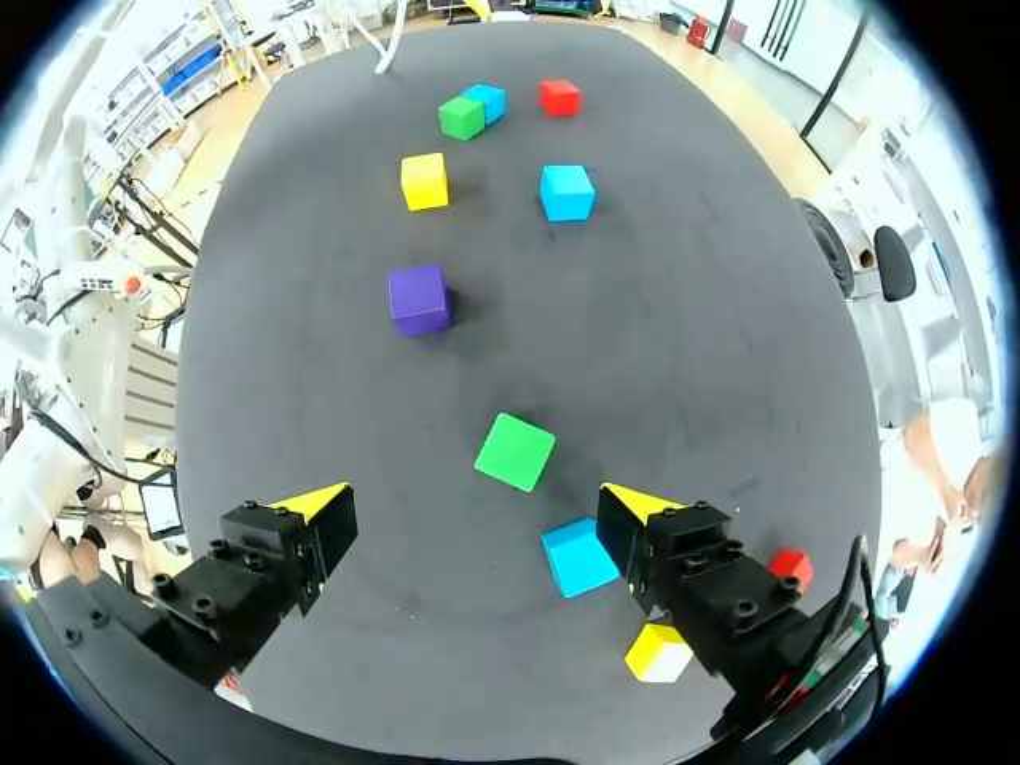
<question>Tell me the width of the green cube at (515,453) in the real world. (Unit: centimetres)</question>
<answer>2.9 centimeters</answer>
<question>Camera-wise, the purple cube at (419,306) or the red cube at (561,96), which is closer?</question>
<answer>The purple cube</answer>
<question>Find the distance between the green cube at (515,453) and the camera. (Unit: centimetres)</question>
<answer>15.4 centimeters</answer>
